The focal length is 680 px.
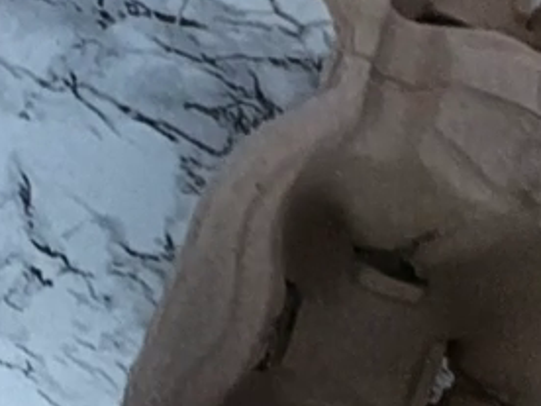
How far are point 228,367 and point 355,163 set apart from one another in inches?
1.69

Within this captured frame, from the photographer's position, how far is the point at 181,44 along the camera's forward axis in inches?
6.73

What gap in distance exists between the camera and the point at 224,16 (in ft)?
0.570

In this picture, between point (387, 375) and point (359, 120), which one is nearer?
point (359, 120)

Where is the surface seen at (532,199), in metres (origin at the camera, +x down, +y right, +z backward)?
(-0.001, 0.052, -0.128)

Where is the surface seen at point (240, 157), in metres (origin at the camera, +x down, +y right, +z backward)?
(-0.008, -0.005, -0.118)

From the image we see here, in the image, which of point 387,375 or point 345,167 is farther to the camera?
point 387,375

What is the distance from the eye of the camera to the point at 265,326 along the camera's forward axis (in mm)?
124

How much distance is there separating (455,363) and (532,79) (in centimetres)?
7.3

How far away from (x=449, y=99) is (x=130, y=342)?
0.097 metres

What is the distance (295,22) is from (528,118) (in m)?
0.074

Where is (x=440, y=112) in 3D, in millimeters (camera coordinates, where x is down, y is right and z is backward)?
(-16, 31, -120)

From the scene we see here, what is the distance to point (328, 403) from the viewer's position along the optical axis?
0.160 metres

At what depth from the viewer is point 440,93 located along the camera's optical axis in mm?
121

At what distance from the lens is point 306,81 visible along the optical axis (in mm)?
177

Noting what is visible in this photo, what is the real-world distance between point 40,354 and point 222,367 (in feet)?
0.215

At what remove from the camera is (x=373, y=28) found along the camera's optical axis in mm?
125

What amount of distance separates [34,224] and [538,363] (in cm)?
12.3

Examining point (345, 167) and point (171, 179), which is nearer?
point (345, 167)

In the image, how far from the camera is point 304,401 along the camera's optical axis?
15.9cm

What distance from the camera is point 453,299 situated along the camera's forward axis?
0.522 feet
